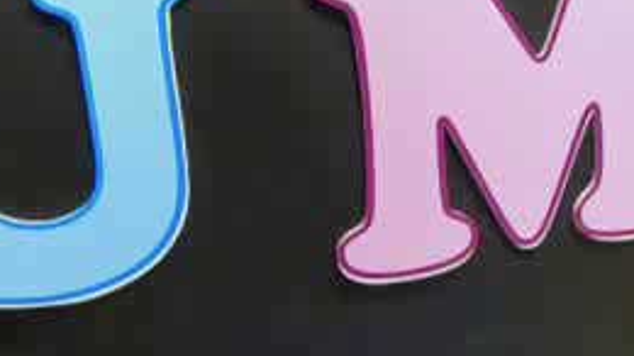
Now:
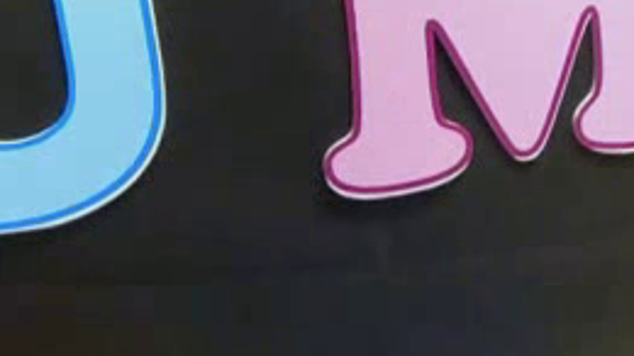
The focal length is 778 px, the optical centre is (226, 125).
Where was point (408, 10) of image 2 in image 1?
[422, 107]
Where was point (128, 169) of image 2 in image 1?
[150, 251]
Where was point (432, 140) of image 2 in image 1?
[440, 229]
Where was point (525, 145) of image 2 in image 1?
[527, 234]
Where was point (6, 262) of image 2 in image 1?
[26, 333]
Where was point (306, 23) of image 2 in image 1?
[324, 118]
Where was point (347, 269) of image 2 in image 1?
[352, 347]
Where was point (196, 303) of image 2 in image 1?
out of view
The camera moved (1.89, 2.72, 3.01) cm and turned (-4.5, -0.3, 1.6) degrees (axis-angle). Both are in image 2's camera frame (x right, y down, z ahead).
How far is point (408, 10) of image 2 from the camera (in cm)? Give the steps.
In image 1: (422, 107)
Lens distortion: too large to triangulate
Depth: about 55.5 cm
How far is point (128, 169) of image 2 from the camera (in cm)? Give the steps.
In image 1: (150, 251)
Lens distortion: too large to triangulate
Depth: about 57.1 cm
